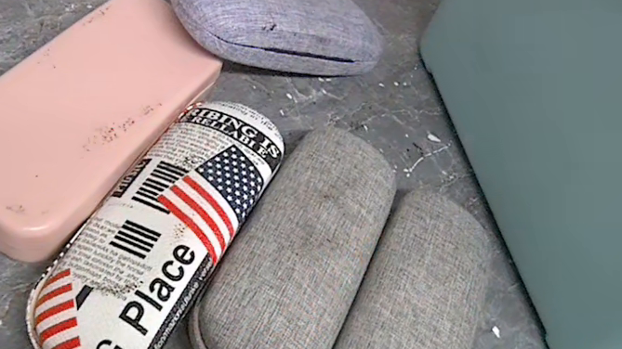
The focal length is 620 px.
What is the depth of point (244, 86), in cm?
38.9
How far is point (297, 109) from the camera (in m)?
0.39
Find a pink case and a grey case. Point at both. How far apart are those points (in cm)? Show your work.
Pink case: at (33, 148), depth ≈ 27.7 cm
Grey case: at (269, 316), depth ≈ 26.7 cm
Gap across the image ≈ 12.4 cm
Depth gap = 27.7 − 26.7 = 1.0 cm
Straight-line distance = √(gap across the image² + depth gap²) = √(12.4² + 1.0²) = 12.4 cm
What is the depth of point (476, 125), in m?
0.40
